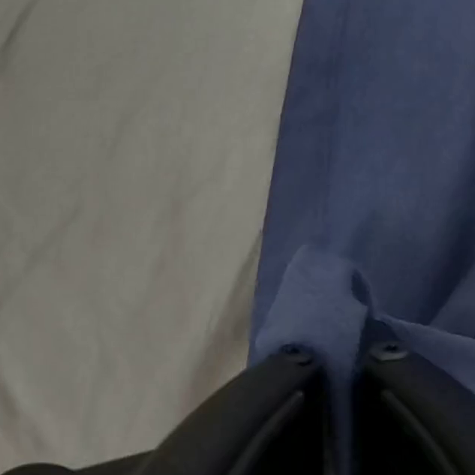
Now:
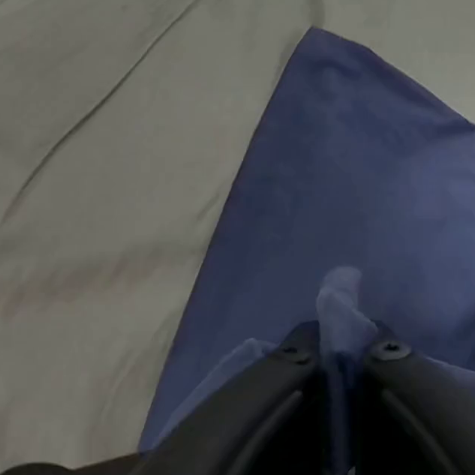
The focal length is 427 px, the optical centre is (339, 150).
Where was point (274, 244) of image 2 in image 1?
out of view
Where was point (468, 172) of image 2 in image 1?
out of view
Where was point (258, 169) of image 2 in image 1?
out of view
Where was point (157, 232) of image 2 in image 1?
out of view
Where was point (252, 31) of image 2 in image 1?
out of view
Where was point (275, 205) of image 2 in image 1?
out of view
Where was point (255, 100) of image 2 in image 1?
out of view
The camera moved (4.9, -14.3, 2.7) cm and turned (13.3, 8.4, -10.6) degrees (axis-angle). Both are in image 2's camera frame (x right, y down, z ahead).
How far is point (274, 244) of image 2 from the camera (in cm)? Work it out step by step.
Same point in image 1: out of view, so can't triangulate
Depth by eye ≈ 23.1 cm
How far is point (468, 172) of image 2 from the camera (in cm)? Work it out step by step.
Same point in image 1: out of view, so can't triangulate
Depth by eye ≈ 34.1 cm
